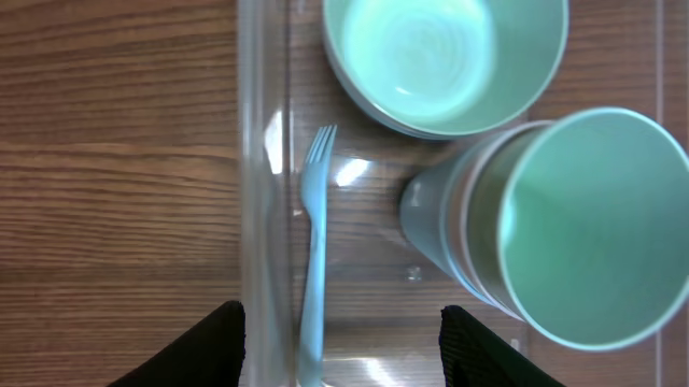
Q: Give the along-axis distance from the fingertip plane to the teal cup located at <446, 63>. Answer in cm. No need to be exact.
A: 15 cm in the pointing direction.
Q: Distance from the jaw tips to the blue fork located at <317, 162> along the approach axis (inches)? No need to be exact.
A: Estimated 5 in.
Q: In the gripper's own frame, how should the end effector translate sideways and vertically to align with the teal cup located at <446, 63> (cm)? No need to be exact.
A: The gripper should go 6 cm to the right and 5 cm up.
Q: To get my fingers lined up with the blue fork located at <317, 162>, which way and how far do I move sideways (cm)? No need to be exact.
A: Close to 2 cm to the left.
